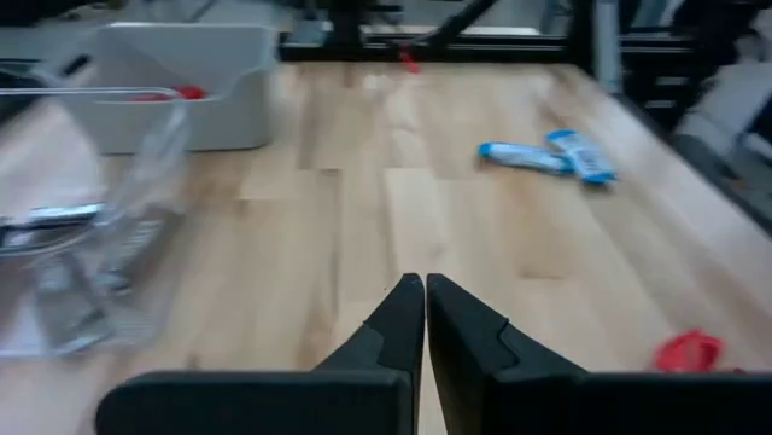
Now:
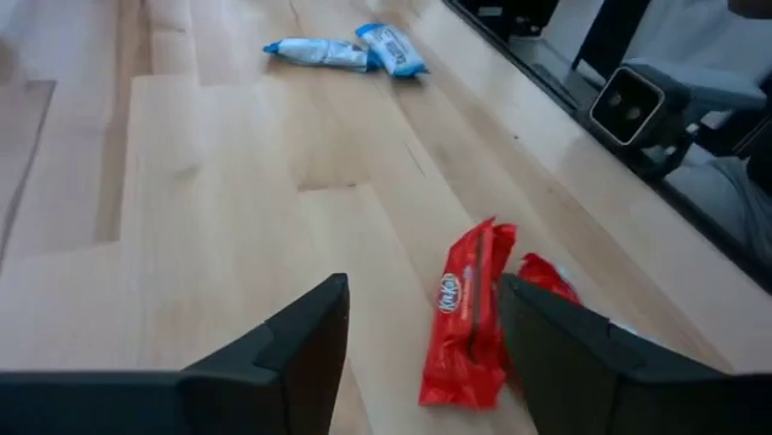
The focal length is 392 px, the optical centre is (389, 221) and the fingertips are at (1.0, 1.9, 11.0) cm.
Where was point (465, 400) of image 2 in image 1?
out of view
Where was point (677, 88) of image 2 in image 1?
out of view
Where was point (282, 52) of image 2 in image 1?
[493, 155]
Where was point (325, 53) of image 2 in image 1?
[526, 158]
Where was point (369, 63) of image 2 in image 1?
[563, 168]
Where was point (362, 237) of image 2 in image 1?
[575, 326]
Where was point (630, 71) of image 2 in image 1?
out of view
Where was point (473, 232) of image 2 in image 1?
[682, 342]
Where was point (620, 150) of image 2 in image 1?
out of view
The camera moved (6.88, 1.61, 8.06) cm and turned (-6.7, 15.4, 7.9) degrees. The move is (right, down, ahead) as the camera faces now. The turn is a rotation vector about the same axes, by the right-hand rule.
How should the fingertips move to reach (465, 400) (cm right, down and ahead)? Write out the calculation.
Same point in image 1: out of view, so can't triangulate
Depth ≈ 14.4 cm
Right of the camera = (x − centre x) × depth ÷ focal length = (465 − 389) × 14.4 ÷ 392 = 2.8 cm
Down from the camera = (y − centre y) × depth ÷ focal length = (400 − 221) × 14.4 ÷ 392 = 6.6 cm
Offset = (right, down, depth) − fingertips = (2.8, 6.6, 14.4) − (1.0, 1.9, 11.0) = (1.8, 4.7, 3.4) cm
Between the fingers? no
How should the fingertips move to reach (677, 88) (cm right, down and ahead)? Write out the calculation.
Same point in image 1: out of view, so can't triangulate
Depth ≈ 24.9 cm
Right of the camera ≈ 18.5 cm
Down from the camera ≈ -8.5 cm
Offset = (right, down, depth) − fingertips = (18.5, -8.5, 24.9) − (1.0, 1.9, 11.0) = (17.5, -10.4, 13.9) cm
Between the fingers? no
